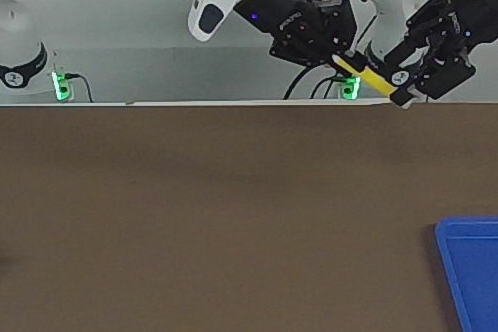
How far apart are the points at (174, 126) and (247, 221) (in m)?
0.265
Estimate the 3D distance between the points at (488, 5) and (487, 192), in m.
0.539
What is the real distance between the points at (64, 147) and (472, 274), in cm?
76.6
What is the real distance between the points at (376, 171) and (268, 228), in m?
0.247
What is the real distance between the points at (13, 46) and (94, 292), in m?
0.561
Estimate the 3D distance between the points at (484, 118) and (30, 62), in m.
0.934
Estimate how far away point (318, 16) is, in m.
0.705
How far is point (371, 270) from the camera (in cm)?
102.4
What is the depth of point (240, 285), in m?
1.005
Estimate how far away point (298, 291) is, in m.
0.997
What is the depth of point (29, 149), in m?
1.169
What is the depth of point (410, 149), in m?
1.175
